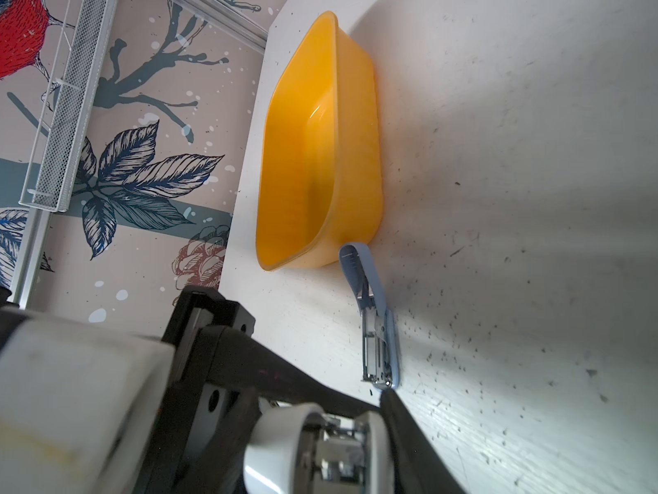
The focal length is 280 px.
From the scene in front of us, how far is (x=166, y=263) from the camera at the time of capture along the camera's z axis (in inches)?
26.83

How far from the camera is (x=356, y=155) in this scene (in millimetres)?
230

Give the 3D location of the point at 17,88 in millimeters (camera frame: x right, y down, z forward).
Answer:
(-616, -292, 520)

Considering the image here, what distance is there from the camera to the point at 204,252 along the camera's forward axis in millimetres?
724

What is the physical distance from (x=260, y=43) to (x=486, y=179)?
2.602 ft

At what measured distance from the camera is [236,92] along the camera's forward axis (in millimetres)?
741

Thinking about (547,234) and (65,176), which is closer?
(547,234)

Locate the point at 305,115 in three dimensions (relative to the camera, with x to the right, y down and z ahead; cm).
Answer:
(-3.4, -17.5, 39.0)

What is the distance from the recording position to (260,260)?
12.01 inches

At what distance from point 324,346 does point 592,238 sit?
231 mm

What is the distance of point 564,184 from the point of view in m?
0.152

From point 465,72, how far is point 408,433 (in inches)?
9.17

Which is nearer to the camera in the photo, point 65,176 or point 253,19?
point 65,176

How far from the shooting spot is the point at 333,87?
234 millimetres

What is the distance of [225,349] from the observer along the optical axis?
0.114 meters

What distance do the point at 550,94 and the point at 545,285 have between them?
0.337ft

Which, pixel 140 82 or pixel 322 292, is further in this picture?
pixel 140 82

